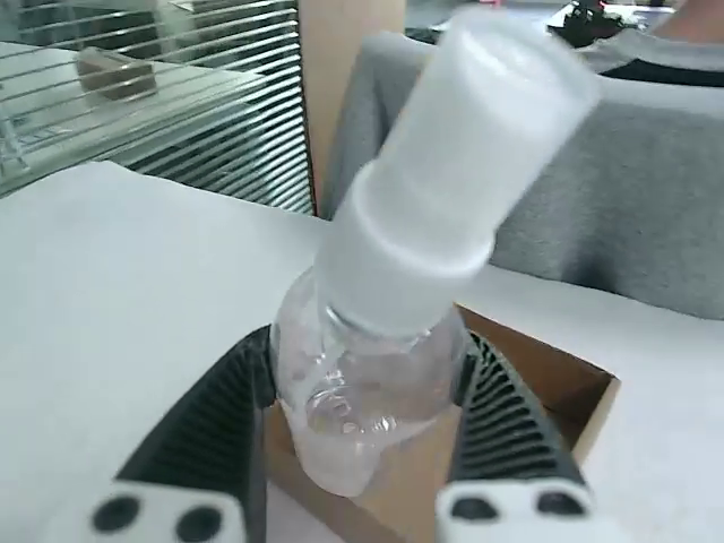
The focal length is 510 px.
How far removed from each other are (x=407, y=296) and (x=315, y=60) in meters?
1.08

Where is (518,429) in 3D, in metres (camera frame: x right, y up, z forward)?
(0.027, -0.029, 0.095)

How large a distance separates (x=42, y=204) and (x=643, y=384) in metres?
0.67

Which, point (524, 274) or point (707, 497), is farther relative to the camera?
point (524, 274)

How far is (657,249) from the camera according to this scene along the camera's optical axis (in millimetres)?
415

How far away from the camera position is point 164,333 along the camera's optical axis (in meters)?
0.42

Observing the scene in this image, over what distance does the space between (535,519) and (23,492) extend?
13.61 inches

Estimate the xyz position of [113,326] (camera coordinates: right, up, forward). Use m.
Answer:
(-0.218, -0.046, 0.433)

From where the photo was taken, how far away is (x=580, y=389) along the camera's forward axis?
0.33 metres

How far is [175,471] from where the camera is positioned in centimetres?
7.9

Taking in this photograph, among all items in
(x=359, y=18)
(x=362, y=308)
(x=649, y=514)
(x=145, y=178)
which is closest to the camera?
(x=362, y=308)

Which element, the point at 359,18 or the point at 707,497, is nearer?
the point at 707,497

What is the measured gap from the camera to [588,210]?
0.43m

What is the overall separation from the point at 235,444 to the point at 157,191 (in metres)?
0.62

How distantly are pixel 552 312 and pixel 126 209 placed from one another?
19.13 inches

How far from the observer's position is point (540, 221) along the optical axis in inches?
17.68

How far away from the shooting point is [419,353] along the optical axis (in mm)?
110

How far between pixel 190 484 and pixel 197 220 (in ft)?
1.76

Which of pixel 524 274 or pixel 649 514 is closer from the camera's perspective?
pixel 649 514

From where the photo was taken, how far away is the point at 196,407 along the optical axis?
0.09m

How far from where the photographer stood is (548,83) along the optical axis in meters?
0.07

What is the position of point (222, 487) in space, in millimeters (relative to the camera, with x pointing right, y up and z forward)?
(-23, -33, 78)

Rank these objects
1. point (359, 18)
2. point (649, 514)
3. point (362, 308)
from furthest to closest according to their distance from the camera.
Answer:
1. point (359, 18)
2. point (649, 514)
3. point (362, 308)
